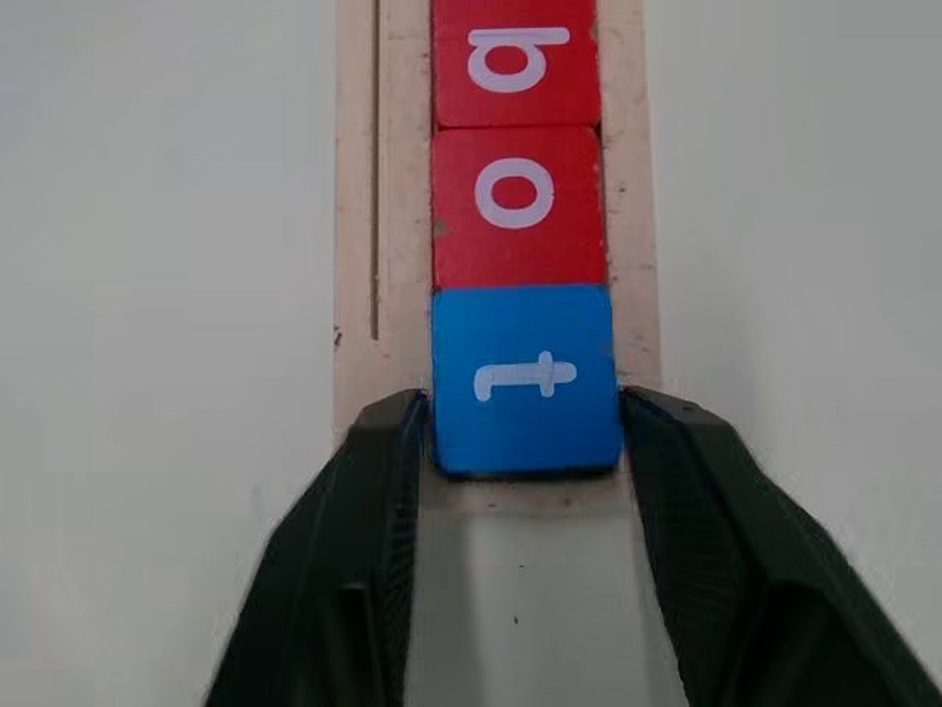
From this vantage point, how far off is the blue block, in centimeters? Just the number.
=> 10.1
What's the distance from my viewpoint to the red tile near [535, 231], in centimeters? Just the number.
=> 10.1
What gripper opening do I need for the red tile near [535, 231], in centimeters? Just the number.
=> 3.0
